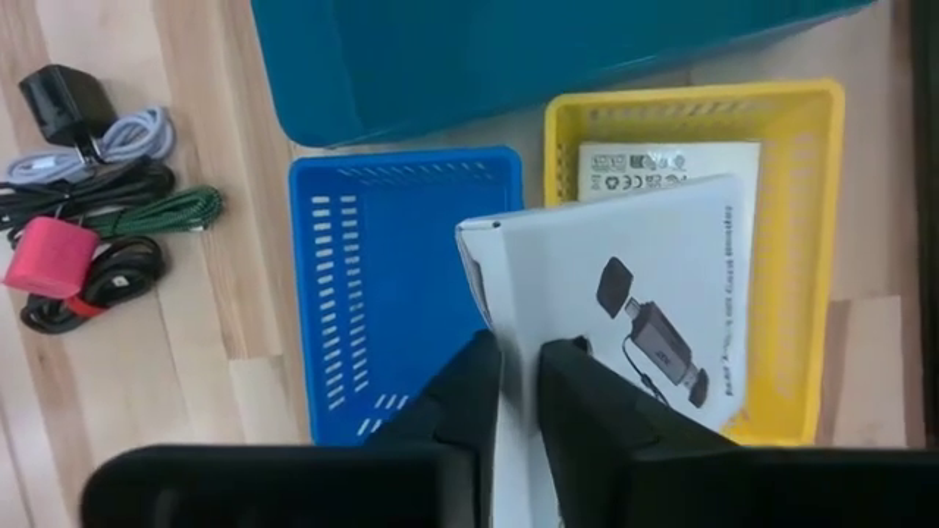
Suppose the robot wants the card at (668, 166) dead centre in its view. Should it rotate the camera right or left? right
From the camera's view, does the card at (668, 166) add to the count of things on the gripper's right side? yes
